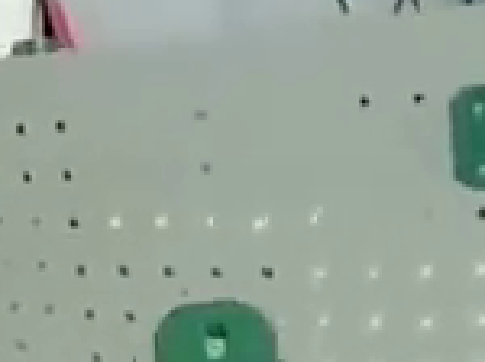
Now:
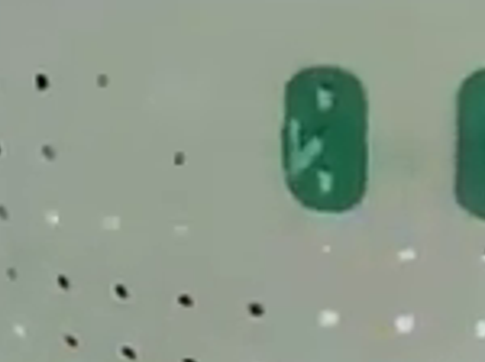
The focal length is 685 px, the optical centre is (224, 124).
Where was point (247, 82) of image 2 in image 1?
[307, 109]
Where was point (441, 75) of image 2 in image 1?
[439, 94]
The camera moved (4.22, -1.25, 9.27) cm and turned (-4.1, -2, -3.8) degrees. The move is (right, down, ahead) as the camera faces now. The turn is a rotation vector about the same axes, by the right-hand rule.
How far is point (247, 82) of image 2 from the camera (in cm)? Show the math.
Same point in image 1: (307, 109)
Lens distortion: small
Without the rotation = (307, 109) rotated by (4.1, 2, 3.8) degrees = (334, 66)
Parallax in x = 334 - 247 = 87 px
Pixels from centre = 334 - 224 = 110 px
Depth = (focal length · move right - pixels from centre · move ahead) / parallax = (685 · 4.22 - 110 · 9.27) / 87 = (2890.7 - 1019.7) / 87 = 1871 / 87 = 21.5 cm
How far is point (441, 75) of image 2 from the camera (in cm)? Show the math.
Same point in image 1: (439, 94)
Lens distortion: too large to triangulate
Depth by eye ≈ 19.0 cm
